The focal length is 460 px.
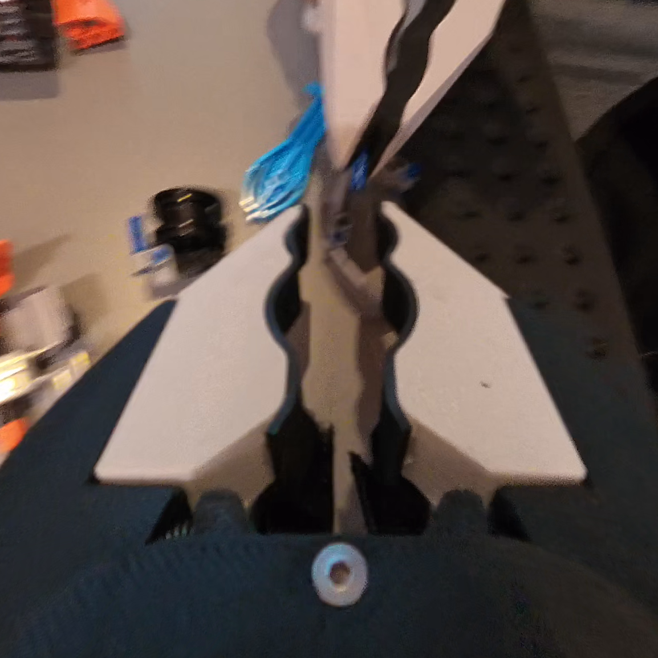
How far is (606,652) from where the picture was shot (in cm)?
4.8

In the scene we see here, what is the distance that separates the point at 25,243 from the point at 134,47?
113 millimetres

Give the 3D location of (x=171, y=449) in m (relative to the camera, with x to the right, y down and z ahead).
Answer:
(-0.022, 0.016, 0.070)

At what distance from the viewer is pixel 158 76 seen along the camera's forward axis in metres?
0.215

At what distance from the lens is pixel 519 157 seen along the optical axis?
216mm

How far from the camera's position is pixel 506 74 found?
22.7 cm

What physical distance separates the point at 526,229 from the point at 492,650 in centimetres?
19.2

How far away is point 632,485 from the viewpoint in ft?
0.210

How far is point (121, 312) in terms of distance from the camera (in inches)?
7.54

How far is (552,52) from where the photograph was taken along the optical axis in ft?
4.174

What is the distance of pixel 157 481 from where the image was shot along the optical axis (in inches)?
2.65

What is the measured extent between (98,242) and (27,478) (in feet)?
0.496

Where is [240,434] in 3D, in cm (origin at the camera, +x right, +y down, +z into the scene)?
(-1.3, 1.4, 7.2)

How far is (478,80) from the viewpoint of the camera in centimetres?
22.3

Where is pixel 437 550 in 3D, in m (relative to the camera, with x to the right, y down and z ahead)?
(0.012, 0.024, 0.055)

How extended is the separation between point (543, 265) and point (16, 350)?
22.0cm
